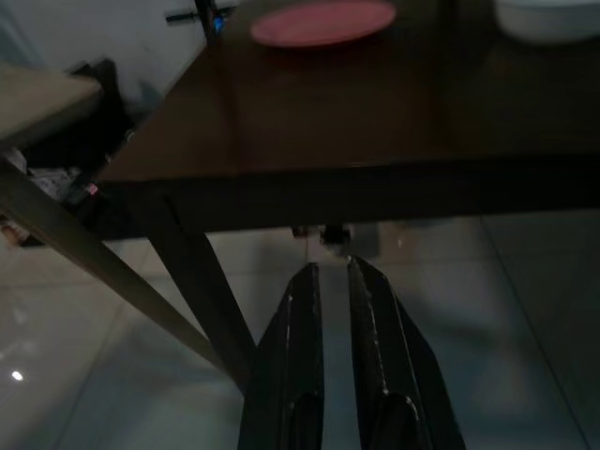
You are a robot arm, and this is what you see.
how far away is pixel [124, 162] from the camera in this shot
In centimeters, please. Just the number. 36.7
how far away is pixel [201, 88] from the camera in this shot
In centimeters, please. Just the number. 47.1
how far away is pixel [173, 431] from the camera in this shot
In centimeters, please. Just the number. 80.1
